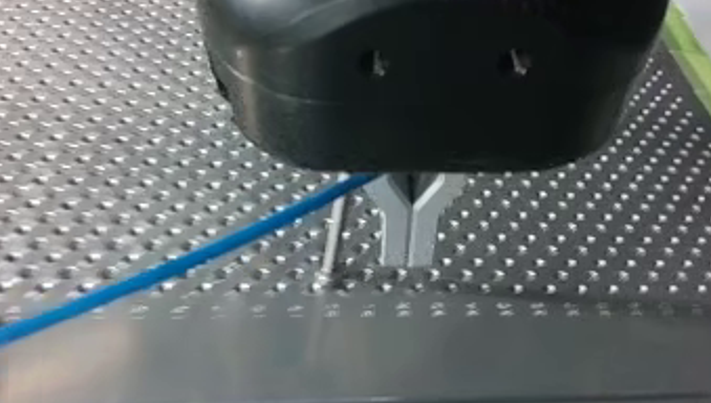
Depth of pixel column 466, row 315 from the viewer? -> I'd estimate 0.354 m.
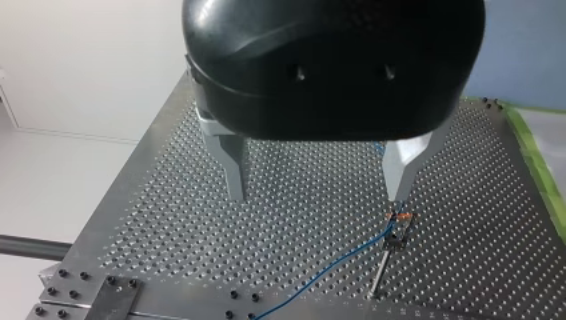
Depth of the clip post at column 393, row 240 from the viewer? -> I'd estimate 0.502 m.
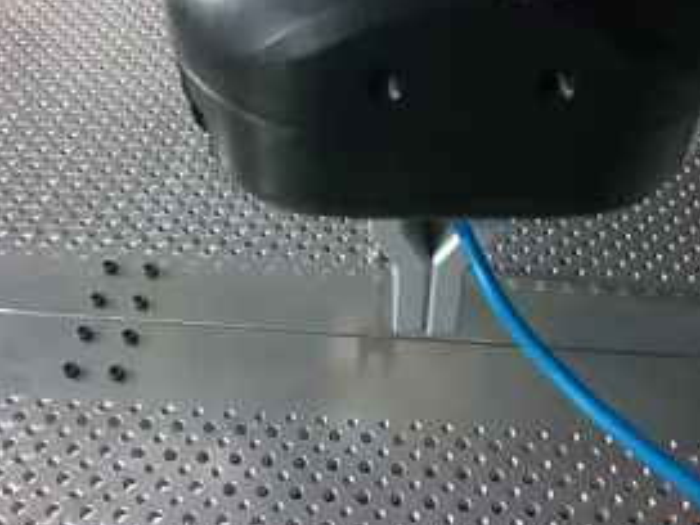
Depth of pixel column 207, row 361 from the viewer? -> I'd estimate 0.528 m.
